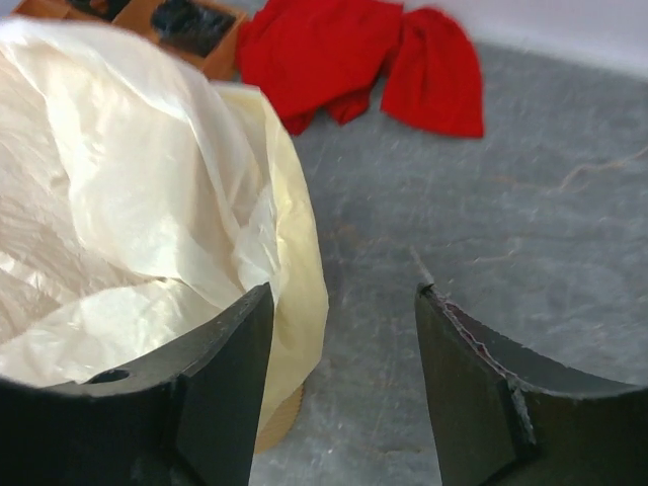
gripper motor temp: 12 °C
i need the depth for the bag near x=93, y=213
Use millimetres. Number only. 195
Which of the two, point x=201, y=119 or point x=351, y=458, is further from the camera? point x=351, y=458
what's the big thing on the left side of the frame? a whitish plastic bag or liner
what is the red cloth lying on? the grey floor
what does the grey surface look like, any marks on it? It's mottled grey with some faint brownish streaks.
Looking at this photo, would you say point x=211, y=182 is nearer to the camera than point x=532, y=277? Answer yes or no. yes
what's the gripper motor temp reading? 12 °C
